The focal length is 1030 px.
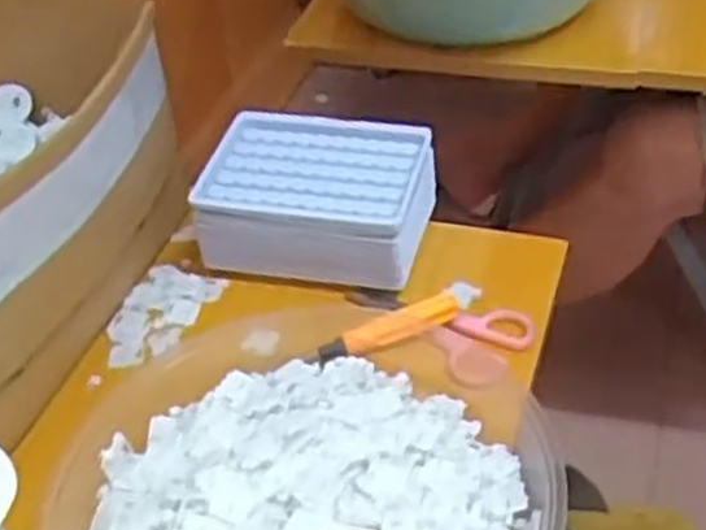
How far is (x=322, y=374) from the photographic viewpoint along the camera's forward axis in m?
0.559

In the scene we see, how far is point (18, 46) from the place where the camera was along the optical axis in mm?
678

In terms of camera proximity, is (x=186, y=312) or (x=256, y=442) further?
(x=186, y=312)

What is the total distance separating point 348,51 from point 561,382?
0.485 m

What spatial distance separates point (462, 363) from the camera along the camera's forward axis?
0.570m

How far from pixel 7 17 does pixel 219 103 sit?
814 millimetres

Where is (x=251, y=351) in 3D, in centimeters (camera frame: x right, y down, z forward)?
(-5.8, 5.0, 59.9)

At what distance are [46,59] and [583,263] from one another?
591 mm

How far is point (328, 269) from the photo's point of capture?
0.630 meters

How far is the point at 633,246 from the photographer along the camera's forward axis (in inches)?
41.76

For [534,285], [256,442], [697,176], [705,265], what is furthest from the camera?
[705,265]

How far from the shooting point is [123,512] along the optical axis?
19.62 inches

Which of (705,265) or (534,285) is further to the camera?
(705,265)

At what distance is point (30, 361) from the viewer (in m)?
0.540

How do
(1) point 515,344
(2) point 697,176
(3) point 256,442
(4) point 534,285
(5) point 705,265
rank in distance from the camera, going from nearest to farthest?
(3) point 256,442 < (1) point 515,344 < (4) point 534,285 < (2) point 697,176 < (5) point 705,265

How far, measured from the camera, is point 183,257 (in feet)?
2.202

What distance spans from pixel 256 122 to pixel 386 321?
171mm

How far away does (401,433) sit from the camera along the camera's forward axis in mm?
522

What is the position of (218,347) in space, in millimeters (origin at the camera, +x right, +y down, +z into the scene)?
(-75, 47, 590)

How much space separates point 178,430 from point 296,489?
0.258 ft

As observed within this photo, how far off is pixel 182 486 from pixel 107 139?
0.607ft

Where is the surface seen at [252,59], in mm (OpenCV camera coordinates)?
(-141, -292, 1478)

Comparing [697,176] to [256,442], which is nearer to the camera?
[256,442]
